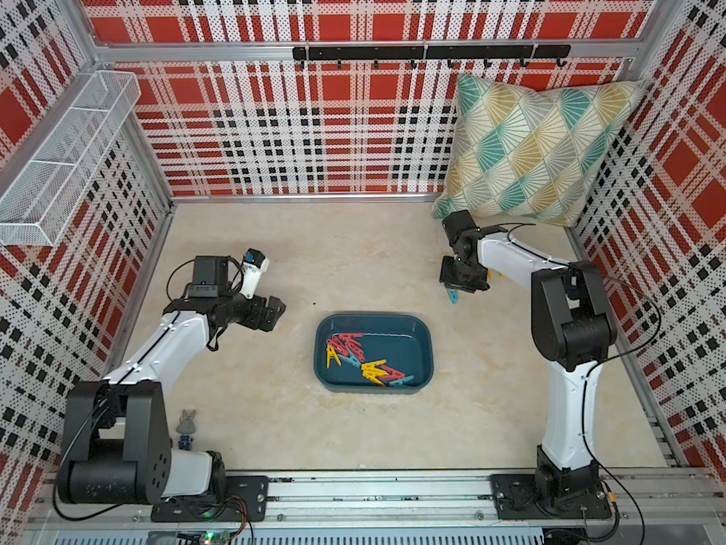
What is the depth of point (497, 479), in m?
0.768
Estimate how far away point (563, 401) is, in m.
0.607
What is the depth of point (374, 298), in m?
1.043
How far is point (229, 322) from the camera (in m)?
0.765
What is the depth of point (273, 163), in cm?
121.0
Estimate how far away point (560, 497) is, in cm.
66.0
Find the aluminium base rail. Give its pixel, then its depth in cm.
(335, 523), 73.5 cm
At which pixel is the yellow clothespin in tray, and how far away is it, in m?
(371, 371), 0.897 m
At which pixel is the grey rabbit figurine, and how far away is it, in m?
(186, 426), 0.814 m
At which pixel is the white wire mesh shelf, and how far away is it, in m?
(39, 204), 0.705 m
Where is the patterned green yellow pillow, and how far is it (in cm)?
(522, 154), 96.4 cm
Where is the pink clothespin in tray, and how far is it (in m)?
(345, 343), 0.936 m
